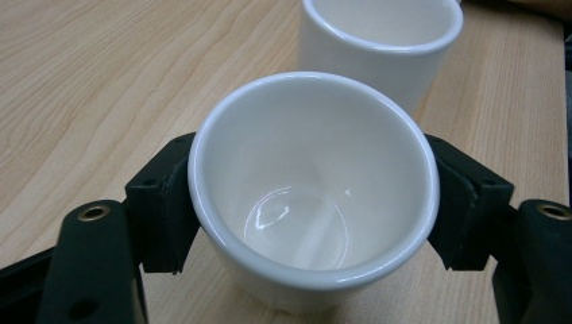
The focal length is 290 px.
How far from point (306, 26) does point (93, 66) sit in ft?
0.49

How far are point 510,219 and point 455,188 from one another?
14 mm

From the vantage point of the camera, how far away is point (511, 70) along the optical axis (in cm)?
20.9

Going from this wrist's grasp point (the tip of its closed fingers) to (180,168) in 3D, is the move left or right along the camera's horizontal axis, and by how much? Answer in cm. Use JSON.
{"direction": "left", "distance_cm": 3.4}

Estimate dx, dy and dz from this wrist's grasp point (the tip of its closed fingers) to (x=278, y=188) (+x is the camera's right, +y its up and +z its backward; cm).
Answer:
(-0.8, -1.6, -1.8)

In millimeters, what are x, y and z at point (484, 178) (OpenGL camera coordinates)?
(51, -4, -75)

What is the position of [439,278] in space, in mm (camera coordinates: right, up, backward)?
(67, -51, -128)

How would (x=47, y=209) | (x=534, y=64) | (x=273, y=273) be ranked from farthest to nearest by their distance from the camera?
(x=534, y=64) → (x=47, y=209) → (x=273, y=273)

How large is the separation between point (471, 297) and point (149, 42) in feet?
0.78

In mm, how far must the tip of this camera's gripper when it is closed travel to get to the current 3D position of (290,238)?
35

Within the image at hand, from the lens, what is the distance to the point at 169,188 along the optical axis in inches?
2.89

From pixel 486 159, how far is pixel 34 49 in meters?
0.29

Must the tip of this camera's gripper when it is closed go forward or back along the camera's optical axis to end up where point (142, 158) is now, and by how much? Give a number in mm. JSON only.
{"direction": "forward", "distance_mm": 44}

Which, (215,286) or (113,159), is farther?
(113,159)

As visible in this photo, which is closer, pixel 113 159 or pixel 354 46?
pixel 354 46

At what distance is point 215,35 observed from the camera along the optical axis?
211 millimetres

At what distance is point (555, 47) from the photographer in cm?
22.8

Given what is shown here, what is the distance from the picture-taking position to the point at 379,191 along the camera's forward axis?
9.8cm

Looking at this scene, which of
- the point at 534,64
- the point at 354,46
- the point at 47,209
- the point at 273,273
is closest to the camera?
the point at 273,273

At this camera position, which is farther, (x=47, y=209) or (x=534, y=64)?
(x=534, y=64)

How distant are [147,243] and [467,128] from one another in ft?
0.60

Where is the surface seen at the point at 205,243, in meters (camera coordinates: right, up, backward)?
(-0.035, -0.035, -0.126)

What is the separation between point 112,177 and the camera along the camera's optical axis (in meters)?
0.15

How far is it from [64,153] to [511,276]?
0.19 meters

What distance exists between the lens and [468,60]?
0.699 ft

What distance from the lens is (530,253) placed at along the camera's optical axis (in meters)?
0.06

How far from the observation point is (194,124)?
0.17 metres
